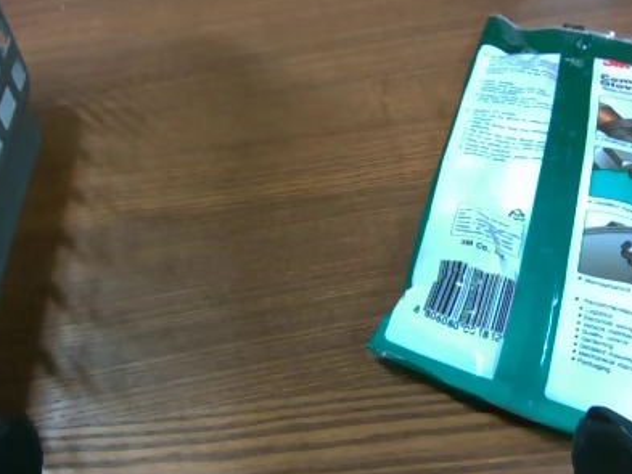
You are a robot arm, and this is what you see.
In this image, is the large green packet near (554,315) less than 300 mm from the tips of the fingers? Format: JSON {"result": true}
